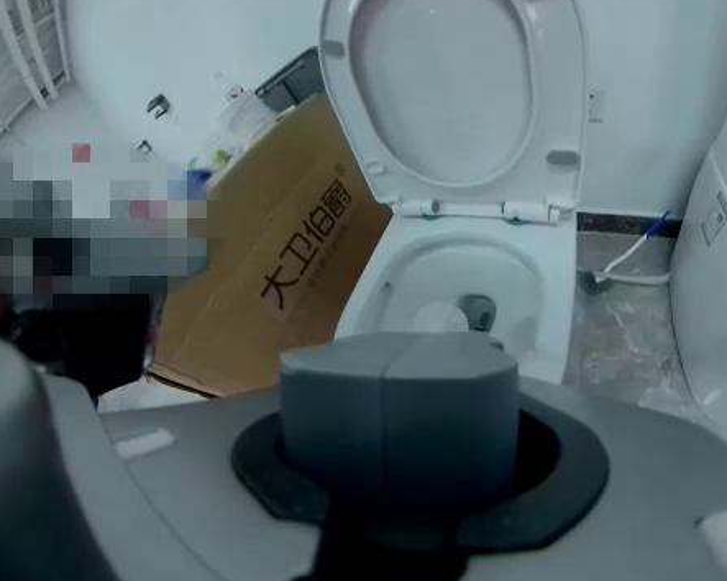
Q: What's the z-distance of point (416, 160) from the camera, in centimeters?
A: Looks like 35.1 centimeters.
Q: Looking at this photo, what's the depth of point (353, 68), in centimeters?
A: Maybe 26.5 centimeters.
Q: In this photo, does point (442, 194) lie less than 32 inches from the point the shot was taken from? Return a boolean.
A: True
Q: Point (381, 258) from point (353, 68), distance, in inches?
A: Straight line: 12.7 inches.
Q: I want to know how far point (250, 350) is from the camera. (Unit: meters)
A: It's 0.521 meters away.
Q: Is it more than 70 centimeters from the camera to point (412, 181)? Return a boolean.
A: False
